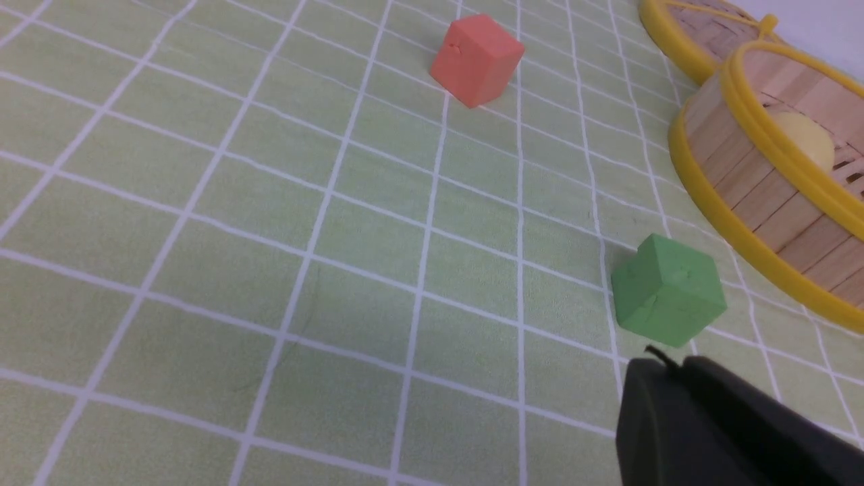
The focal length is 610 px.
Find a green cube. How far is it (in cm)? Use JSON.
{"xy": [667, 289], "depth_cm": 27.4}
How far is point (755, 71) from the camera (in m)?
0.472
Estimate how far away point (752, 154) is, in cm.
36.8
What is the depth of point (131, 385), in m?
0.187
